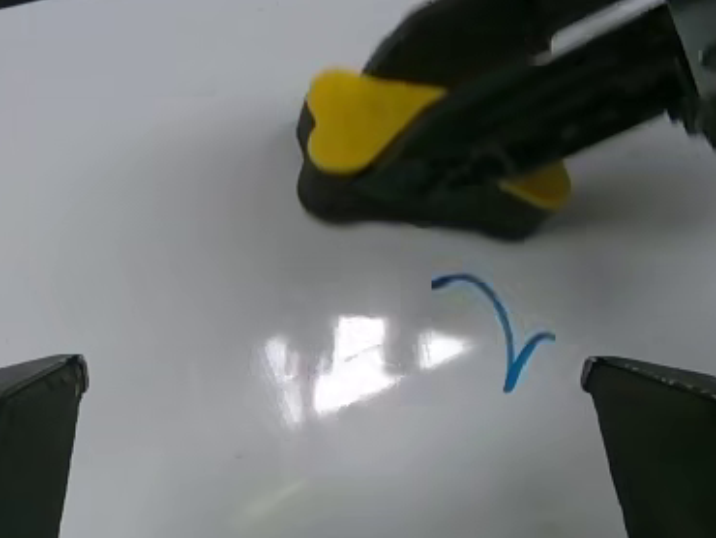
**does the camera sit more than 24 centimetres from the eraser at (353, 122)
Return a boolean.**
false

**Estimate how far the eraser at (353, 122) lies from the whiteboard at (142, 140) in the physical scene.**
around 5.4 centimetres

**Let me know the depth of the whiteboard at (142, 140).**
around 19.4 centimetres

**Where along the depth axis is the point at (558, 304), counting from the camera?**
around 20.2 centimetres

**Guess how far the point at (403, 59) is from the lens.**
around 19.5 centimetres

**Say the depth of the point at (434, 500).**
around 17.6 centimetres

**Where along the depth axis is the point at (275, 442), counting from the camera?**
around 17.4 centimetres

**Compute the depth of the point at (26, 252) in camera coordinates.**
around 17.7 centimetres

